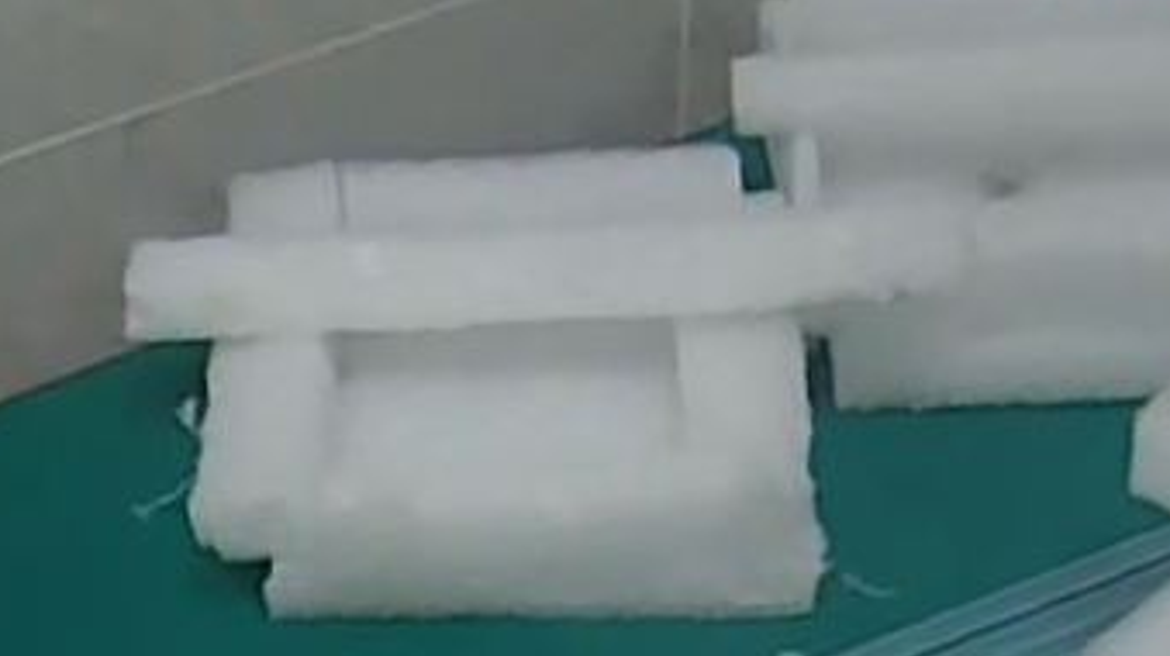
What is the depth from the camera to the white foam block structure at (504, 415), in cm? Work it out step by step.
Edges: (207, 391), (809, 391)
Actual span parallel to the image plane: about 18.2 cm
Apparent span = 809 - 207 = 602 px
Focal length: about 2010 px
Depth = focal length * actual span / apparent span = 2010 * 18.2 / 602 = 60.8 cm
